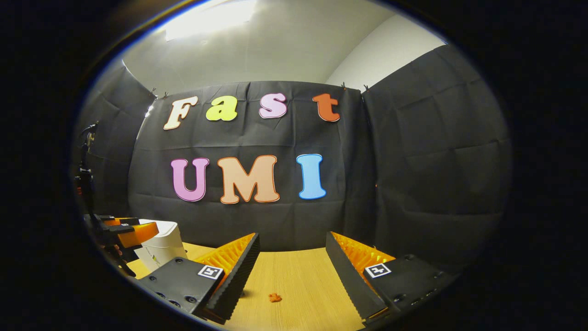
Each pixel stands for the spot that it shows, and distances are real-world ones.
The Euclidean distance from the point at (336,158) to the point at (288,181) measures 38.7 cm.
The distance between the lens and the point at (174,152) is 77.3 cm.
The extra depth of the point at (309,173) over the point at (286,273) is 37.3 cm.
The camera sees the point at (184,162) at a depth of 80.3 cm.
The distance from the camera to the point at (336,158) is 102.1 cm.
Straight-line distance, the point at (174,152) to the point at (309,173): 93.7 cm.
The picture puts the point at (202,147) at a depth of 85.6 cm.
